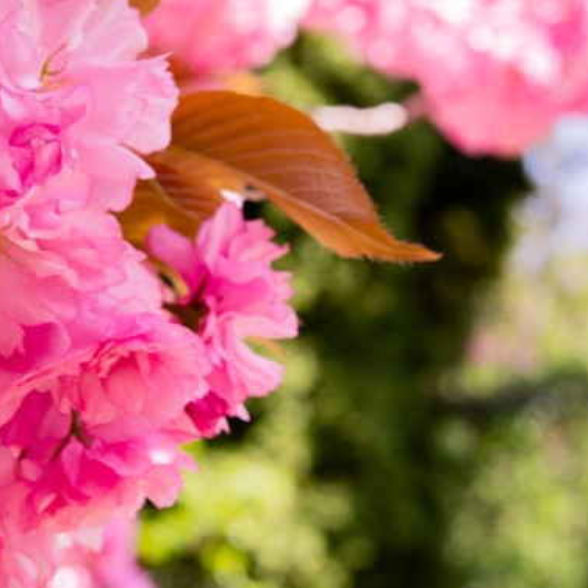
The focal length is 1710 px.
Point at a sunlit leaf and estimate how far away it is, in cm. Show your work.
Location: (274, 169)
Edges: (174, 116), (437, 257)
Span in the image = sqrt((437 - 174)^2 + (257 - 116)^2) = 298 px
Actual span ≈ 5.6 cm
Depth = focal length * actual span / span in the image = 1710 * 5.6 / 298 = 32.1 cm
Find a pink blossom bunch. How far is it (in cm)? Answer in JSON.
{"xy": [43, 69], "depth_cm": 28.8}
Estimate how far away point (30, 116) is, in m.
0.268
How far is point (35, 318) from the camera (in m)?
0.273
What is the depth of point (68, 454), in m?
0.292
